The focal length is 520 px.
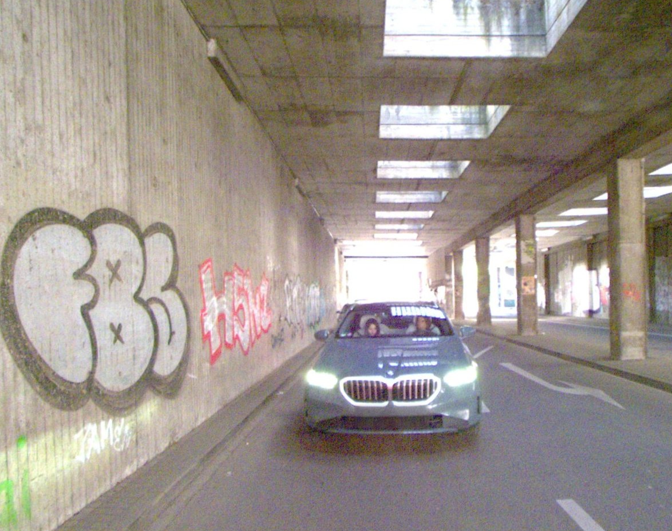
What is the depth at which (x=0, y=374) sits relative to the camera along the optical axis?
10.2ft

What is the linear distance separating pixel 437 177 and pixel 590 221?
12.6 metres

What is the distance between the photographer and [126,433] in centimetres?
450

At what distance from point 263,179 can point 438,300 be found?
30632 mm

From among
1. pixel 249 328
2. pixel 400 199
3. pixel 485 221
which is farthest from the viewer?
pixel 485 221

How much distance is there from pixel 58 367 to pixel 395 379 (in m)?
2.90

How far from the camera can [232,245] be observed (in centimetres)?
814

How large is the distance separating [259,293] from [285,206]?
395 centimetres

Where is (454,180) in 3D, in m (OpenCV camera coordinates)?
(3.43, -2.39, 14.80)

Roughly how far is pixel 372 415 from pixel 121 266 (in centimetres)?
263

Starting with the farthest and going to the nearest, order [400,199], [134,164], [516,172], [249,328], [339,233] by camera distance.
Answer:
[339,233], [400,199], [516,172], [249,328], [134,164]

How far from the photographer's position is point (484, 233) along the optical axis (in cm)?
2277

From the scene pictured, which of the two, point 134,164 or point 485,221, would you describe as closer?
point 134,164

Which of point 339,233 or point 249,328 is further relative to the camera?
point 339,233

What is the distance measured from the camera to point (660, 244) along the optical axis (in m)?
23.2

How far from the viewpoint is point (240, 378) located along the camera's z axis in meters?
8.32

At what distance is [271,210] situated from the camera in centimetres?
1142

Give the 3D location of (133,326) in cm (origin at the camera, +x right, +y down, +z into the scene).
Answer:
(-178, 55, 477)

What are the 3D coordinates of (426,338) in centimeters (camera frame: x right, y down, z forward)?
(132, 106, 733)

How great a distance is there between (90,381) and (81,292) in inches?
26.6

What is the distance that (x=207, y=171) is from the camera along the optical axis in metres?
7.16

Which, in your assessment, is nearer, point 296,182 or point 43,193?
point 43,193

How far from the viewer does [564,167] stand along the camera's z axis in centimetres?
1294
